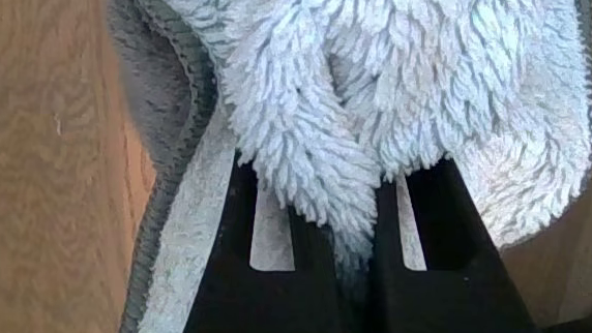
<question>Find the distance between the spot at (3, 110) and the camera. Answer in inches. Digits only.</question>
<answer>18.7</answer>
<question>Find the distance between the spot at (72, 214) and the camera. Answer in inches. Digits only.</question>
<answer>20.6</answer>
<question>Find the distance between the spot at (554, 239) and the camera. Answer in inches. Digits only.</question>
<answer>21.6</answer>
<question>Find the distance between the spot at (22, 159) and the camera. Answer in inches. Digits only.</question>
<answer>19.5</answer>
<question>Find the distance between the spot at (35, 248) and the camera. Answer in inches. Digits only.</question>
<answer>21.2</answer>
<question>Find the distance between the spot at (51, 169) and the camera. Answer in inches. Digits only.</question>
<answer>19.7</answer>
